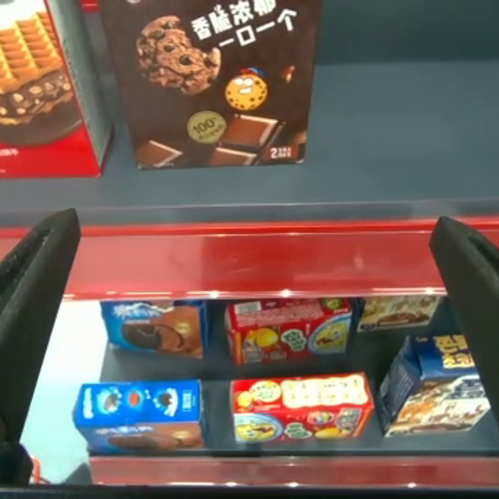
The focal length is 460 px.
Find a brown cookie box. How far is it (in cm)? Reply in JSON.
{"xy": [161, 106], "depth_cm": 20.5}
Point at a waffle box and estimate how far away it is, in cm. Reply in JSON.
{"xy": [284, 408], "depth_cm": 44.7}
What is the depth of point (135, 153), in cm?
22.5
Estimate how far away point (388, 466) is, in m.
0.487
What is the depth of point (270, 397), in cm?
45.4
